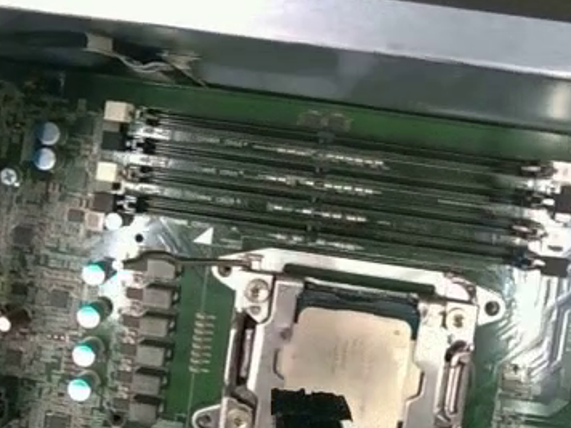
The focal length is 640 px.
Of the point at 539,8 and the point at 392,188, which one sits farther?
the point at 392,188

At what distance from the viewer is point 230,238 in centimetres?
22.9

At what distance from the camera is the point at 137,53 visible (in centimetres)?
19.5

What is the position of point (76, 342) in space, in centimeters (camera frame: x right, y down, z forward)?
(-7.7, 4.7, 23.4)

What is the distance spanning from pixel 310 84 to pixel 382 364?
0.324 feet

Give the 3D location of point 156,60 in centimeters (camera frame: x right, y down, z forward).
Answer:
(-4.2, -5.0, 20.3)

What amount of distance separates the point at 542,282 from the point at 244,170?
11.3 centimetres

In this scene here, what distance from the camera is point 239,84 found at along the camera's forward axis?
22.1cm

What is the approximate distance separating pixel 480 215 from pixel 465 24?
15.8cm

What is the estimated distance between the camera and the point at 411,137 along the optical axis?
0.223m

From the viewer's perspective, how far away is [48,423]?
236mm

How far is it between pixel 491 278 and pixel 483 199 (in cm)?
2.8

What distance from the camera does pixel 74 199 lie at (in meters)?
0.230

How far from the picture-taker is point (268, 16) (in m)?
0.074

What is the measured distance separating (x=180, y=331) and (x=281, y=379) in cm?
4.0

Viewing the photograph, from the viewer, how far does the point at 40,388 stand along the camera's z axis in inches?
9.29

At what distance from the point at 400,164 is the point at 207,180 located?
68 millimetres

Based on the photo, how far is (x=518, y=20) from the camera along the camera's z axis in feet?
0.241

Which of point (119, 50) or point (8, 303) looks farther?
point (8, 303)

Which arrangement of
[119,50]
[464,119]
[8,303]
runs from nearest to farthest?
[119,50] < [464,119] < [8,303]

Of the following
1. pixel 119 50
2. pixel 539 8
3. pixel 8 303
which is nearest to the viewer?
pixel 539 8

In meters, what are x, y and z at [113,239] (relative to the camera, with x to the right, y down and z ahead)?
(-0.063, 0.009, 0.230)
